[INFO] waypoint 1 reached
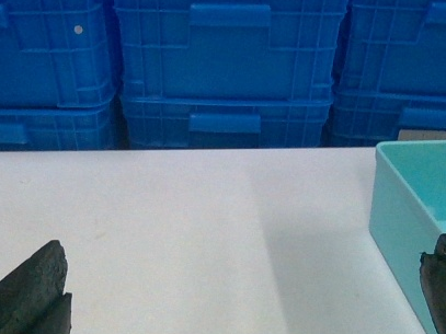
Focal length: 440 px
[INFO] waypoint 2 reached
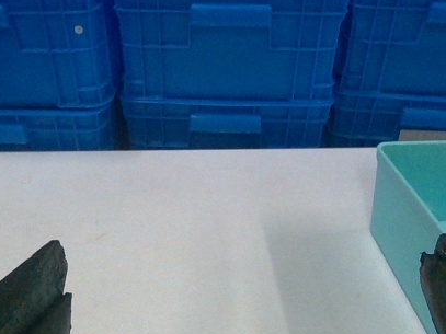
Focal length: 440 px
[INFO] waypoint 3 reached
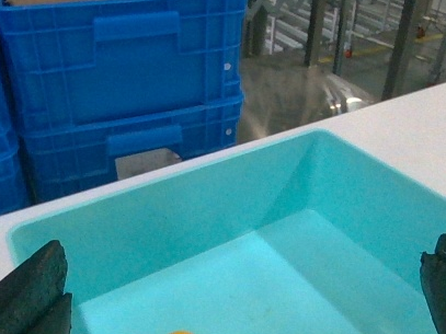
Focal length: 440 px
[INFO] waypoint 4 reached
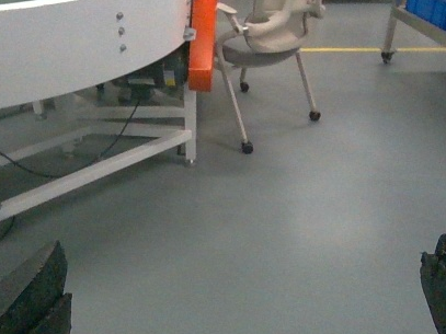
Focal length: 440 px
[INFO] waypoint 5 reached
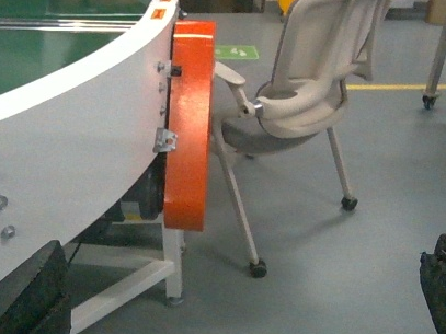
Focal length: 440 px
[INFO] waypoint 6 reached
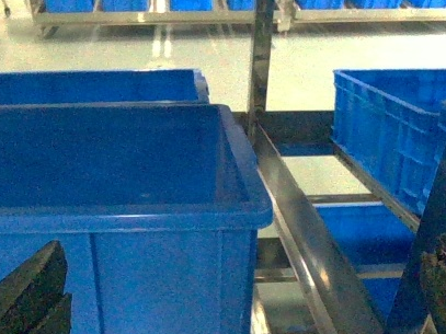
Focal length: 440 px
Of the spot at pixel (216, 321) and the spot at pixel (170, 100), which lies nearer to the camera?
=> The spot at pixel (216, 321)
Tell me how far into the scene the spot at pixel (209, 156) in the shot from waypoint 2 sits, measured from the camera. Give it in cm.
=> Approximately 59.5 cm
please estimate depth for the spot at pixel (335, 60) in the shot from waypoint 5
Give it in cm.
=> Approximately 113.0 cm
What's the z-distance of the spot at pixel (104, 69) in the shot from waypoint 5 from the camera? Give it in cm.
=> Approximately 64.2 cm
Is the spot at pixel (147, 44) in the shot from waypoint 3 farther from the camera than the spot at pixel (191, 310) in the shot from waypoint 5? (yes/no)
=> No
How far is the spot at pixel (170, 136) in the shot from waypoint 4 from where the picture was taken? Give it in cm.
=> Approximately 183.9 cm
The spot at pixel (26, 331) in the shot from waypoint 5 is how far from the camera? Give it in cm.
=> Approximately 8.1 cm
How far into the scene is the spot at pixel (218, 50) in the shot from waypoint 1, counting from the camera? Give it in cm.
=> Approximately 58.5 cm
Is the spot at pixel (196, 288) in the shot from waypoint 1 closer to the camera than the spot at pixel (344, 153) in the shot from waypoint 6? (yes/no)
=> Yes
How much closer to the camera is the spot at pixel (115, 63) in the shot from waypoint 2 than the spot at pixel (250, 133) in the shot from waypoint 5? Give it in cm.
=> 66.4 cm
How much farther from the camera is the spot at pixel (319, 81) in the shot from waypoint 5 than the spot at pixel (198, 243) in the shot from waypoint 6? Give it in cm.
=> 79.5 cm
